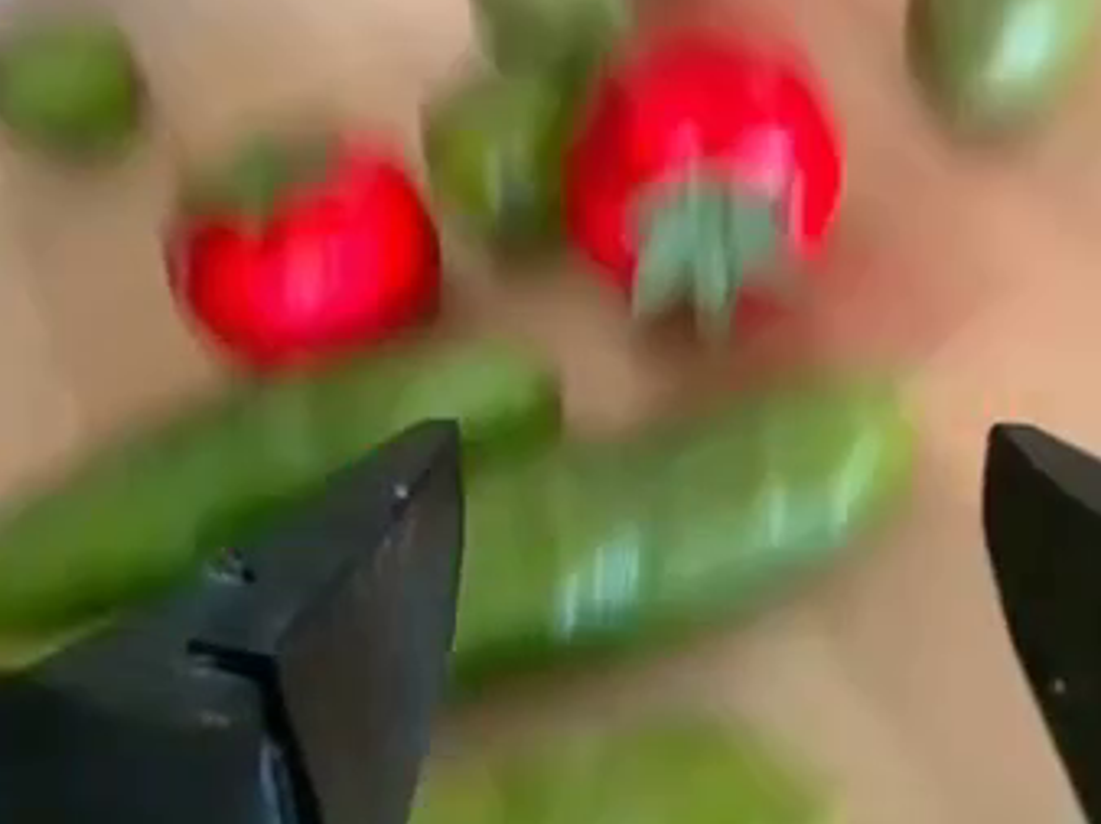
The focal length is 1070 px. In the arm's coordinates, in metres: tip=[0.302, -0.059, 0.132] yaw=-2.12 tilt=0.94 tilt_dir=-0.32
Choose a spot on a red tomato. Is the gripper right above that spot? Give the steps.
Red tomato: pixel (301, 255)
Where the gripper would land: (884, 715)
Error right in the picture ≈ -0.122 m
Error up in the picture ≈ 0.101 m
Picture right, in the arm's axes = (cos(yaw), sin(yaw)) = (cos(-2.12), sin(-2.12)) = (-0.522, -0.853)
Picture up, in the arm's axes = (-sin(yaw), cos(yaw)) = (0.853, -0.522)
Move = error right * picture right + error up * picture up = -0.122 * (-0.522, -0.853) + 0.101 * (0.853, -0.522) = (0.150, 0.051) m
Goal = tip + move = (0.302, -0.059) + (0.150, 0.051) = (0.452, -0.008) m
Length of the move = sqrt(0.150^2 + 0.051^2) = 0.158 m
Lined up (within 0.02 m)? 0.158 >= 0.02, so no
